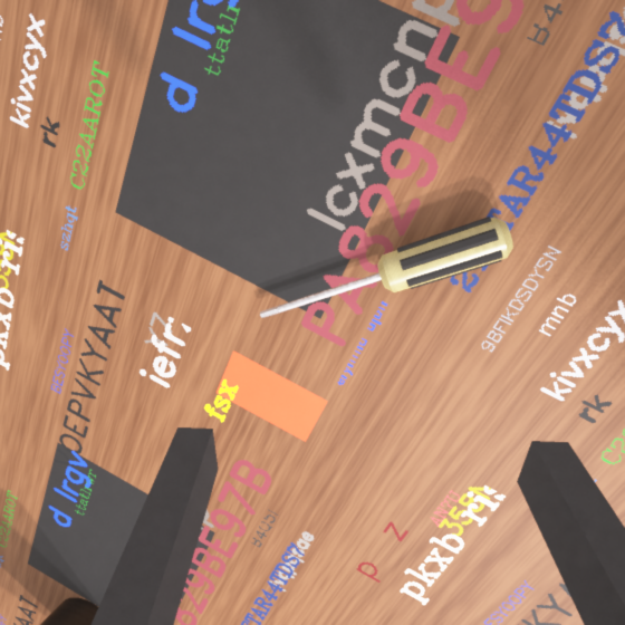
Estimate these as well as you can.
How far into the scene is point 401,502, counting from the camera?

22.9 cm.

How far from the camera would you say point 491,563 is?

22.7 cm.

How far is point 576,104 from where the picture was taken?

15.8 cm.

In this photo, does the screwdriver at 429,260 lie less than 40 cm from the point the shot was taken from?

Yes.

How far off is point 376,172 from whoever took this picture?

18.2 cm.

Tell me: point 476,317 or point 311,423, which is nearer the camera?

Point 476,317.

